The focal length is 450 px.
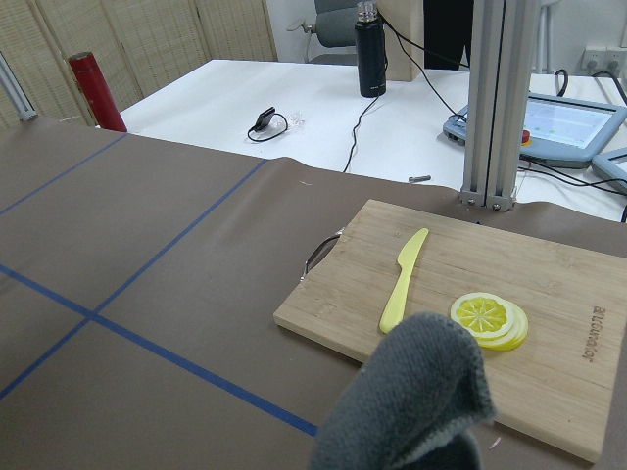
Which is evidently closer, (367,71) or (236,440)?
(236,440)

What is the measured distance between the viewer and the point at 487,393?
6.15 inches

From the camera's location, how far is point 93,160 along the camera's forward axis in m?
0.95

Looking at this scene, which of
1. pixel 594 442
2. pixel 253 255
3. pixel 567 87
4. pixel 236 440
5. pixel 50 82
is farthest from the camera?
pixel 50 82

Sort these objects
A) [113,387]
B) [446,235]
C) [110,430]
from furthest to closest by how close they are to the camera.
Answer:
1. [446,235]
2. [113,387]
3. [110,430]

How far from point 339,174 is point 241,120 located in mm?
580

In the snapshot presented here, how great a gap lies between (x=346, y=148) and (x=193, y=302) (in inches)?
22.55

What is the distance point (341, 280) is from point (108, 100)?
39.12 inches

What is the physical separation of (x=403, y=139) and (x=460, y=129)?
126 millimetres

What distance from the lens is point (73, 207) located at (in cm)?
81.3

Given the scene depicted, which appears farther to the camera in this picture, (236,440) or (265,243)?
(265,243)

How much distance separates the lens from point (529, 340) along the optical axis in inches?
17.23

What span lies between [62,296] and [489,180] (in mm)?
601

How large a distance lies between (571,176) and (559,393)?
538 mm

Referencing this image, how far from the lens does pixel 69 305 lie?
61.3 centimetres

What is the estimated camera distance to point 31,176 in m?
0.94

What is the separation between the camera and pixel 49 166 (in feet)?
3.16

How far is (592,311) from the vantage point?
17.76 inches

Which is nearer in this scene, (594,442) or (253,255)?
(594,442)

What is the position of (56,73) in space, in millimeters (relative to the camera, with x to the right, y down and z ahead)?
(-978, -605, 1709)

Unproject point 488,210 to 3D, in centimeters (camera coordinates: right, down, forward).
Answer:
(23.4, -3.2, 61.1)

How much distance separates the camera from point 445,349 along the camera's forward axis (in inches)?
6.07

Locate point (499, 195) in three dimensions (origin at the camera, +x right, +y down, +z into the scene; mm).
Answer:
(243, -51, 598)
